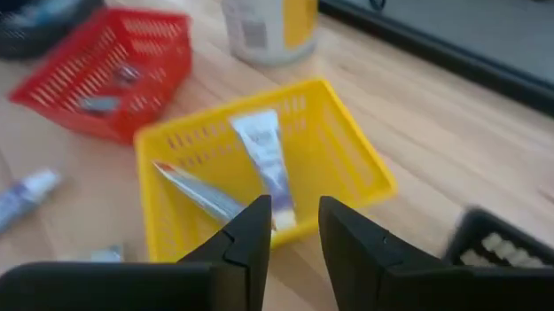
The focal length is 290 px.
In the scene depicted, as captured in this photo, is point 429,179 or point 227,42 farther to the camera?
point 227,42

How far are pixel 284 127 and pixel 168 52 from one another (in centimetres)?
14.1

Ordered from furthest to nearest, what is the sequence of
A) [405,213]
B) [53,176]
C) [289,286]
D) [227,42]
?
[227,42] → [53,176] → [405,213] → [289,286]

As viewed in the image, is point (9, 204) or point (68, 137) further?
point (68, 137)

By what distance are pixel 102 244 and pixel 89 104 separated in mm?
157

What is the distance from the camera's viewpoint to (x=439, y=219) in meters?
0.22

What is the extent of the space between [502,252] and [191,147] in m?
0.22

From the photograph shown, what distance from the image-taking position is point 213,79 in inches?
12.69

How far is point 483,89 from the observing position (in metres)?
0.28

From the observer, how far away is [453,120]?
265 millimetres

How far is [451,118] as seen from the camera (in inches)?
10.53

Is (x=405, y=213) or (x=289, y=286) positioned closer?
(x=289, y=286)

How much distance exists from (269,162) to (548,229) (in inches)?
8.10

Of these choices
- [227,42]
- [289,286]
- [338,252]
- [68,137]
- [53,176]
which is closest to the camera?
[338,252]

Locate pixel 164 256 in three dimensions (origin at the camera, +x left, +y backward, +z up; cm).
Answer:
(6.6, -16.7, -5.9)

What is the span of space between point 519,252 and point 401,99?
0.17 metres

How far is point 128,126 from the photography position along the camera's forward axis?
0.859ft

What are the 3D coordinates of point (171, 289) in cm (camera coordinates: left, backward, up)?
(1.2, -3.4, -1.6)

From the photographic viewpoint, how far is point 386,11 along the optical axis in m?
0.37

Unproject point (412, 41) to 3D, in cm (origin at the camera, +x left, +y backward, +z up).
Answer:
(-14.8, -31.3, 12.5)

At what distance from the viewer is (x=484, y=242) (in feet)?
0.53

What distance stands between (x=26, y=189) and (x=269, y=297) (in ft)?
0.73

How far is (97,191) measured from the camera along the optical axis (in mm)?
252
